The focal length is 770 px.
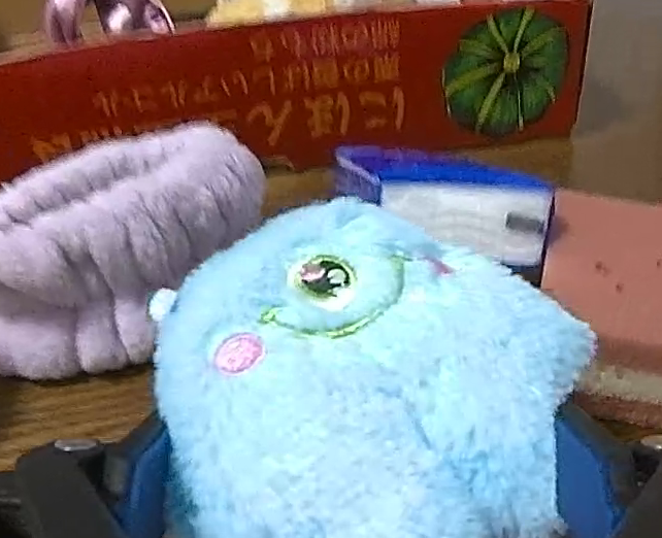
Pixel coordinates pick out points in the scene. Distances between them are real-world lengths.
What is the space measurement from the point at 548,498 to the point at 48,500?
0.083m

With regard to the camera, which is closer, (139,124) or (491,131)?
(139,124)

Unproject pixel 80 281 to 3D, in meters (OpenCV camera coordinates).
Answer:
(-0.071, 0.004, 0.211)

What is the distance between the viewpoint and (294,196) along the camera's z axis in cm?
30.5

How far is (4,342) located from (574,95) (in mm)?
252

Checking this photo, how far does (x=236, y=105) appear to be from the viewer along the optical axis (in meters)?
0.295

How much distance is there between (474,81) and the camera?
1.018 feet

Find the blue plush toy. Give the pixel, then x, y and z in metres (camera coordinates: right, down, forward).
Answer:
(367,416), at (0.006, 0.024, 0.125)

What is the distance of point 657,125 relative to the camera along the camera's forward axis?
1.140 feet

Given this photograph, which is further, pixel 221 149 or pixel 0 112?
pixel 0 112

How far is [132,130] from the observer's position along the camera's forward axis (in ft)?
0.957

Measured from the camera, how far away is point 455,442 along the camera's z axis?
0.127m

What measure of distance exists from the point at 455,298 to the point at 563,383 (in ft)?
0.084

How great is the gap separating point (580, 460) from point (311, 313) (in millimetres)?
53

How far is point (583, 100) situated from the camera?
1.213 feet

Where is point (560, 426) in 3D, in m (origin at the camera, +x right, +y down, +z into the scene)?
(0.039, 0.027, 0.127)

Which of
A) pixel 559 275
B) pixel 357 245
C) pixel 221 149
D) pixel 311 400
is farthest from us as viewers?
pixel 221 149

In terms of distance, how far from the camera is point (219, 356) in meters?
0.133
